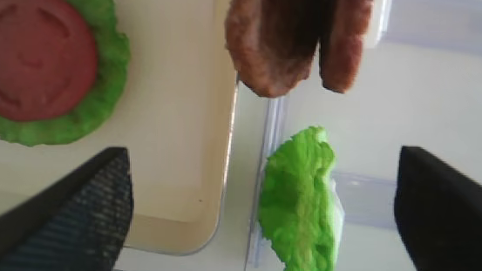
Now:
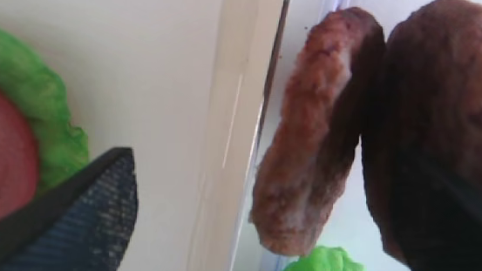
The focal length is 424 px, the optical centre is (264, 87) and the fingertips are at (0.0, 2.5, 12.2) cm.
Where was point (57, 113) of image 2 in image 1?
[108, 21]
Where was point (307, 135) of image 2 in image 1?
out of view
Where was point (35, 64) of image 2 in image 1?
out of view
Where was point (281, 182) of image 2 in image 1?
[240, 13]
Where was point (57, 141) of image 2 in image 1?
[109, 43]
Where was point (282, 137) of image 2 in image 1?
out of view
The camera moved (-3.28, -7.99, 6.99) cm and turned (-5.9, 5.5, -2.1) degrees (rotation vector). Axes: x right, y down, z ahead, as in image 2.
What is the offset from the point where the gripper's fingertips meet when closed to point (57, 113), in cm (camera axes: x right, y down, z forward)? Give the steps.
Same point in image 1: (108, 21)
Lens distortion: small
Without the rotation = (108, 21) rotated by (5.9, -5.5, 2.1) degrees = (59, -35)
Parallax in y = -35 - 113 = -148 px
Pixels from centre = -35 - 87 = -122 px
Depth = (focal length * move down - pixels from centre * move ahead) / parallax = (424 * (-7.99) - (-122) * 6.99) / (-148) = (-3387.76 - (-852.78)) / (-148) = -2534.98 / (-148) = 17.1 cm
Right of the camera = (x - centre x) * depth / focal length = (57 - 264) * 17.1 / 424 = -8.3 cm
Down from the camera = (y - centre y) * depth / focal length = (113 - 87) * 17.1 / 424 = 1.0 cm
Offset = (right, down, depth) - fingertips = (-8.3, 1.0, 17.1) - (0.0, 2.5, 12.2) = (-8.3, -1.5, 4.9) cm
Between the fingers? no
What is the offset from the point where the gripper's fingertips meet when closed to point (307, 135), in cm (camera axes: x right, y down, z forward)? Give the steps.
Same point in image 1: out of view, so can't triangulate
Depth: about 11.4 cm
Right of the camera = (x - centre x) * depth / focal length = (307 - 264) * 11.4 / 424 = 1.2 cm
Down from the camera = (y - centre y) * depth / focal length = (135 - 87) * 11.4 / 424 = 1.3 cm
Offset = (right, down, depth) - fingertips = (1.2, 1.3, 11.4) - (0.0, 2.5, 12.2) = (1.2, -1.2, -0.8) cm
Between the fingers? maybe
